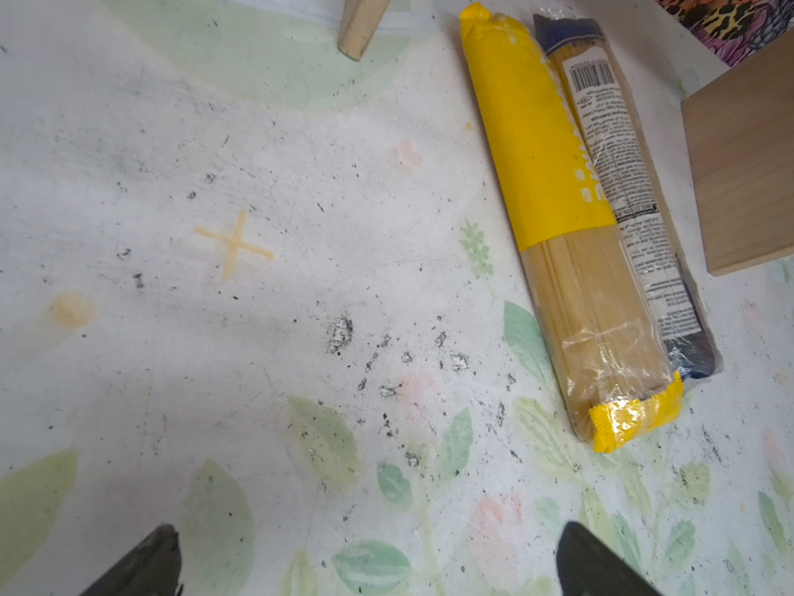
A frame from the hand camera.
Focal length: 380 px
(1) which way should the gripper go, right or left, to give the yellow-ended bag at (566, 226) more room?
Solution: left
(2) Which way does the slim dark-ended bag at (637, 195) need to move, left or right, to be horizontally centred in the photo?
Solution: left
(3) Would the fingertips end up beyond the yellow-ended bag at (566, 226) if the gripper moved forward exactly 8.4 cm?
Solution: no
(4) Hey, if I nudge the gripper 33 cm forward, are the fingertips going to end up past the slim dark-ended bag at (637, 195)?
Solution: yes
